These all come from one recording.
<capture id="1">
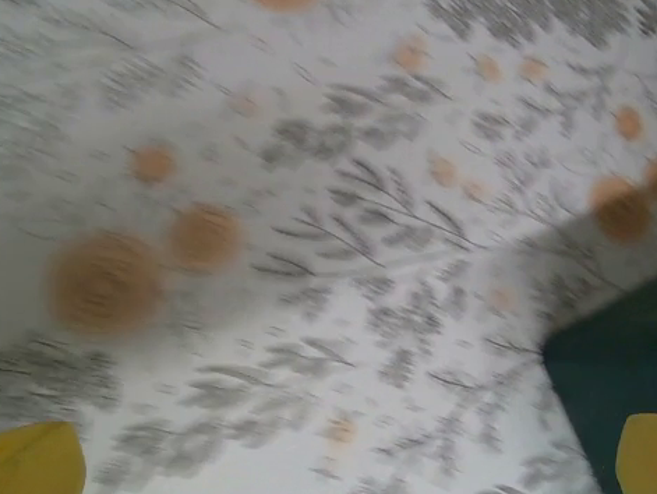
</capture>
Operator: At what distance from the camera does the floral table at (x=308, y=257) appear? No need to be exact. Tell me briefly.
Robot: 0.24 m, roughly.
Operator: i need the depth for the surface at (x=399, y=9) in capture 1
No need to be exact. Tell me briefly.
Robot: I'd estimate 0.28 m.
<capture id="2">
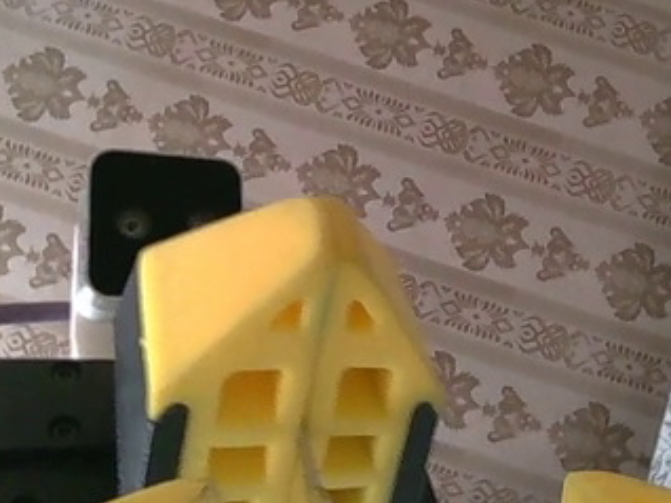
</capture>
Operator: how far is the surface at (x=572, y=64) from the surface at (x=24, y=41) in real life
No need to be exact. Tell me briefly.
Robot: About 0.49 m apart.
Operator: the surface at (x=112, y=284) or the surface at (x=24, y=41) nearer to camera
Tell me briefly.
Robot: The surface at (x=112, y=284) is nearer.
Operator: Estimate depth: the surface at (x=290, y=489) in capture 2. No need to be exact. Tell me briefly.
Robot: Close to 0.14 m.
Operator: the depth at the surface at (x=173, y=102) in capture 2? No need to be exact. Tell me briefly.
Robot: That's 0.72 m.
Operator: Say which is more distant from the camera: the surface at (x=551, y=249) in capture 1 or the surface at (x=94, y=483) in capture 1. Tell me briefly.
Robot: Farther: the surface at (x=551, y=249) in capture 1
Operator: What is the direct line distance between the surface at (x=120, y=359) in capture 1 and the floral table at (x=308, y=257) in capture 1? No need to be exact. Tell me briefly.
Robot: About 0.09 m apart.
